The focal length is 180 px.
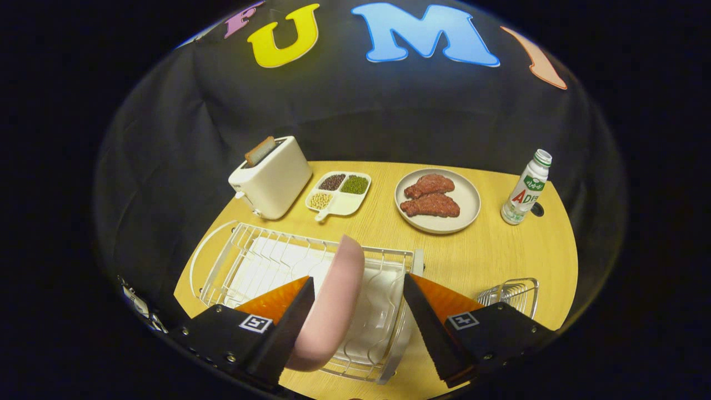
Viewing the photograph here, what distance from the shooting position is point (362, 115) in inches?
18.00

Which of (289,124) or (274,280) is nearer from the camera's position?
(274,280)

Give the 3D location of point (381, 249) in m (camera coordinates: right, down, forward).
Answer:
(0.030, 0.070, 0.259)

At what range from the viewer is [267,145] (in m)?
0.42

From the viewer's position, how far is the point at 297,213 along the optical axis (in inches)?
18.07

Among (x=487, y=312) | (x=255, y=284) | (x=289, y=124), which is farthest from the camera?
(x=289, y=124)

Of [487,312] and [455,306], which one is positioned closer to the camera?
[487,312]

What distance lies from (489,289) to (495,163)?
426 millimetres

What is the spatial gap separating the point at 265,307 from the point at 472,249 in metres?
0.34

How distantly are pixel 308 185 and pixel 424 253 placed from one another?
395 mm

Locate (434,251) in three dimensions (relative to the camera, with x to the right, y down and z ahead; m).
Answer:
(0.138, 0.096, 0.314)

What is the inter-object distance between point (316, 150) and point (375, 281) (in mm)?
522

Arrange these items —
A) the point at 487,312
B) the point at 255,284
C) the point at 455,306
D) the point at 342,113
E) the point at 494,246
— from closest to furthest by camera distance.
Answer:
the point at 487,312 → the point at 455,306 → the point at 494,246 → the point at 255,284 → the point at 342,113

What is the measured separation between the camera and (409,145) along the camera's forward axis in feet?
1.61

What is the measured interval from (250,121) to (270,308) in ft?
2.51

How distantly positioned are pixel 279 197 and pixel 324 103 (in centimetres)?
34.0

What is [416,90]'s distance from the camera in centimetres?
35.7

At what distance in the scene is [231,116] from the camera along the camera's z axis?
1.788 feet

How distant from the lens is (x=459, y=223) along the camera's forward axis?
13.31 inches

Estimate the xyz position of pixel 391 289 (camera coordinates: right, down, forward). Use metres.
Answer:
(0.050, 0.153, 0.265)

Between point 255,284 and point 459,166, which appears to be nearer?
point 255,284

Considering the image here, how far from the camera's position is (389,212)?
406 millimetres

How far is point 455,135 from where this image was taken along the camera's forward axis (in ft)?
1.37
